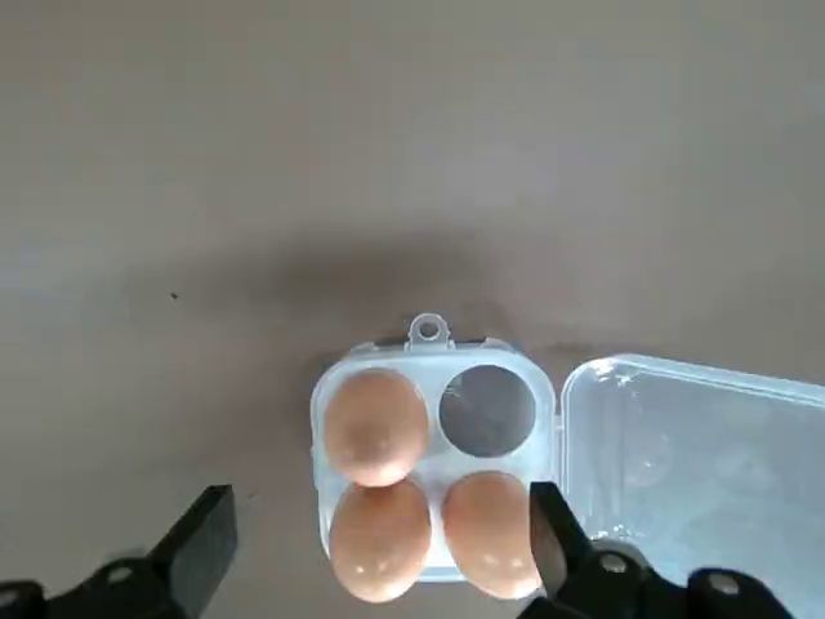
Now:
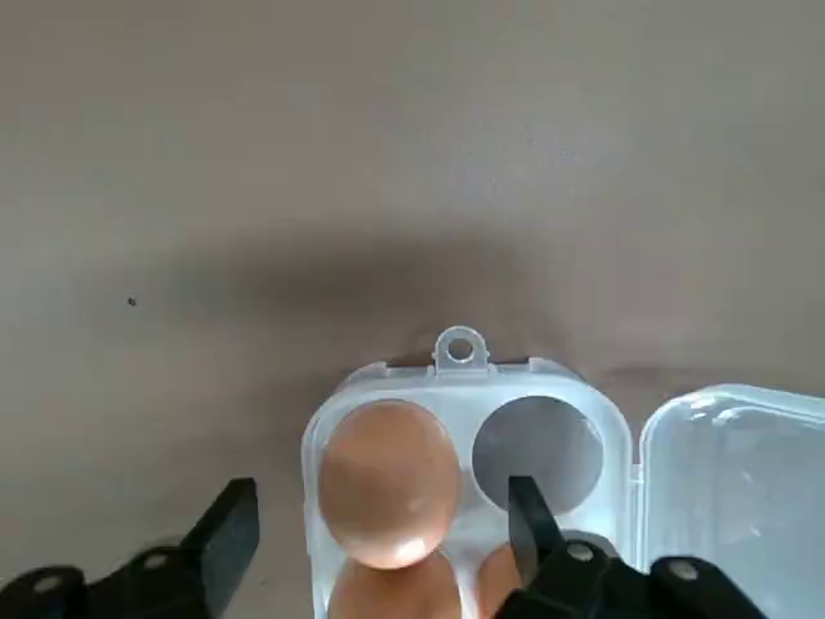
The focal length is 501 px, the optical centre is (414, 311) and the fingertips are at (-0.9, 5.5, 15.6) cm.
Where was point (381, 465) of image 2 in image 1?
[370, 415]
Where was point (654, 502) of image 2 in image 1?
[573, 443]
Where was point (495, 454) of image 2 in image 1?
[456, 408]
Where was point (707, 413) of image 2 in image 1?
[609, 377]
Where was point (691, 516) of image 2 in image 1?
[603, 454]
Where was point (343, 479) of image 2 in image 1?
[342, 427]
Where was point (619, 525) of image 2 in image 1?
[548, 462]
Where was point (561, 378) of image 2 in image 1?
[504, 351]
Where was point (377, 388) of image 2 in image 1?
[367, 359]
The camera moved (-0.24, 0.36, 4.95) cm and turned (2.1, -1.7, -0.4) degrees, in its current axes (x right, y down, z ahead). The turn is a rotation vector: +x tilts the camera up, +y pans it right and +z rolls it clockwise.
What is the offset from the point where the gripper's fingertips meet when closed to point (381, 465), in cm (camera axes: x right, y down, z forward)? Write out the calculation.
Match in image 1: (370, 415)
Lens distortion: small
Without the rotation = (370, 415) rotated by (-2.1, 1.7, 0.4) degrees = (384, 434)
Disparity in y = 434 - 465 = -31 px
Pixels from centre = 434 - 311 = 123 px
Depth = (focal length * move down - pixels from centre * move ahead) / disparity = (501 * 0.36 - 123 * 4.95) / (-31) = (180.36 - 608.85) / (-31) = -428.49 / (-31) = 13.8 cm
Right of the camera = (x - centre x) * depth / focal length = (381 - 414) * 13.8 / 501 = -0.9 cm
Down from the camera = (y - centre y) * depth / focal length = (465 - 311) * 13.8 / 501 = 4.2 cm
Offset = (right, down, depth) - fingertips = (-0.9, 4.2, 13.8) - (-0.9, 5.5, 15.6) = (0.0, -1.3, -1.8) cm
Between the fingers? maybe
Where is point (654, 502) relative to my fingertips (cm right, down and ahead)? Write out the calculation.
Match in image 1: (573, 443)
Lens distortion: small
Without the rotation = (573, 443) rotated by (-2.1, 1.7, 0.4) degrees = (590, 465)
Disparity in x = 590 - 654 = -64 px
Pixels from centre = 590 - 414 = 176 px
Depth = (focal length * move right - pixels from centre * move ahead) / disparity = (501 * (-0.24) - 176 * 4.95) / (-64) = (-120.24 - 871.2) / (-64) = -991.44 / (-64) = 15.5 cm
Right of the camera = (x - centre x) * depth / focal length = (654 - 414) * 15.5 / 501 = 7.4 cm
Down from the camera = (y - centre y) * depth / focal length = (502 - 311) * 15.5 / 501 = 5.9 cm
Offset = (right, down, depth) - fingertips = (7.4, 5.9, 15.5) - (-0.9, 5.5, 15.6) = (8.3, 0.4, -0.1) cm
Between the fingers? no
